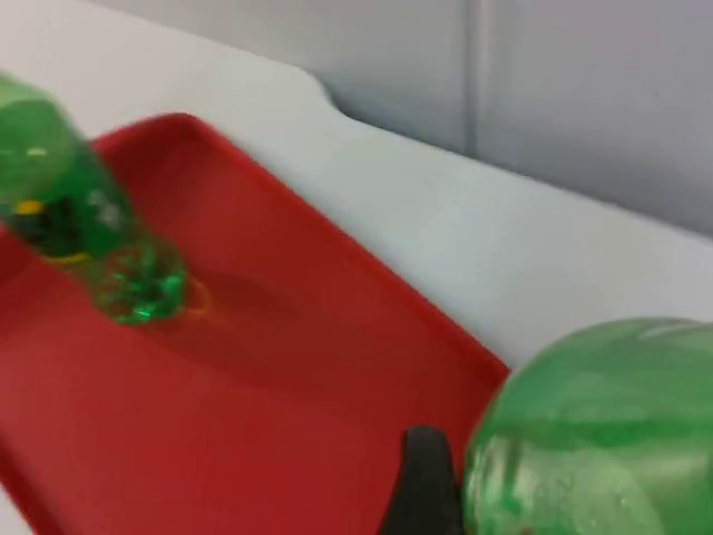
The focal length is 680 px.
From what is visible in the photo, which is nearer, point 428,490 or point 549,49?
point 428,490

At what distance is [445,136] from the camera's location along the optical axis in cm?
51.2

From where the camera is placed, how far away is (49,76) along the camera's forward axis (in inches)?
23.03

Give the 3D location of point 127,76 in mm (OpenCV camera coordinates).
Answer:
(-190, -176, 572)

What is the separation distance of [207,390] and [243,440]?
0.042m

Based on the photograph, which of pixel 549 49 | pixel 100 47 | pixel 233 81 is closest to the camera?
pixel 549 49

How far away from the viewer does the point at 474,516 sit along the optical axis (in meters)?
0.081

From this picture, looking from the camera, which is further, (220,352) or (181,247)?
(181,247)

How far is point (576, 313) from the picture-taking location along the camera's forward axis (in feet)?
1.382

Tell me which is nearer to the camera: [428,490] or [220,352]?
[428,490]

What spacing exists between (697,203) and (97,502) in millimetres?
419

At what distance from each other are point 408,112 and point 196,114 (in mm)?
169

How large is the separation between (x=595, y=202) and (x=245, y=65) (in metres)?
0.297

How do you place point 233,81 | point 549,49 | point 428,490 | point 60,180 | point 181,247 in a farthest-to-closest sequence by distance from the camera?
point 233,81
point 181,247
point 549,49
point 60,180
point 428,490

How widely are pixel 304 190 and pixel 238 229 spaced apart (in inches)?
2.17

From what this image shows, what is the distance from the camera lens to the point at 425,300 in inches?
16.80

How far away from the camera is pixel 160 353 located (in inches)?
17.54

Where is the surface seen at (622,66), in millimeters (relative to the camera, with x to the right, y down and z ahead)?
(147, -122, 379)

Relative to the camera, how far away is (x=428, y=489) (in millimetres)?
88

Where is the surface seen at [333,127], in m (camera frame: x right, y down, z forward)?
(-0.016, -0.121, 0.514)

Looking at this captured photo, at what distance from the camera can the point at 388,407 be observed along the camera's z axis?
0.406m

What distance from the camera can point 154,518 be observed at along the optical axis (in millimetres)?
396

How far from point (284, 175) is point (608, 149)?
223 mm
